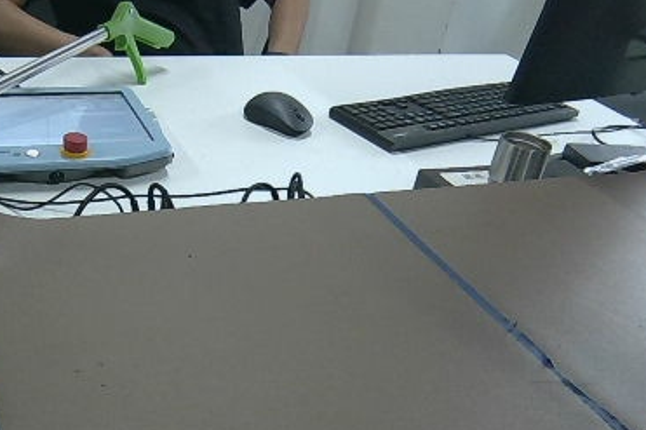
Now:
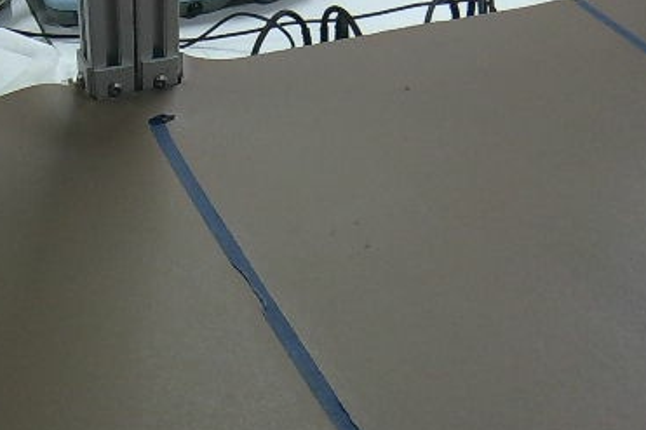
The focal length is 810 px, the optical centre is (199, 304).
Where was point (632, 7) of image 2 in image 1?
[414, 204]
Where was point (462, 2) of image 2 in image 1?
[282, 190]
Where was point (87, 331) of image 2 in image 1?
out of view
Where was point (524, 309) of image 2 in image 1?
out of view
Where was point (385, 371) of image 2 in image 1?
out of view
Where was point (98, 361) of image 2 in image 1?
out of view
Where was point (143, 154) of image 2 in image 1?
out of view
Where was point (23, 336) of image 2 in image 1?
out of view
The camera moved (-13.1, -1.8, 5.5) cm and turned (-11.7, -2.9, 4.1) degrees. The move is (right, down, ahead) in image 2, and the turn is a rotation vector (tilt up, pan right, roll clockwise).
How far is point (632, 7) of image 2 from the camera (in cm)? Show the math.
Match in image 1: (414, 204)
Lens distortion: small
With the camera's turn undone = (414, 204) rotated by (11.7, 2.9, -4.1) degrees = (456, 8)
Shift in x = 456 - 632 = -176 px
Pixels from centre = 456 - 199 = 257 px
Depth = (focal length × move right - pixels from centre × move ahead) / shift = (810 × (-13.1) - 257 × 5.5) / (-176) = (-10611 - 1413.5) / (-176) = -12024.5 / (-176) = 68.3 cm
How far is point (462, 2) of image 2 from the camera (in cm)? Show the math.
Match in image 1: (282, 190)
Lens distortion: small
With the camera's turn undone = (282, 190) rotated by (11.7, 2.9, -4.1) degrees = (314, 5)
Shift in x = 314 - 462 = -148 px
Pixels from centre = 314 - 199 = 115 px
Depth = (focal length × move right - pixels from centre × move ahead) / shift = (810 × (-13.1) - 115 × 5.5) / (-148) = (-10611 - 632.5) / (-148) = -11243.5 / (-148) = 76.0 cm
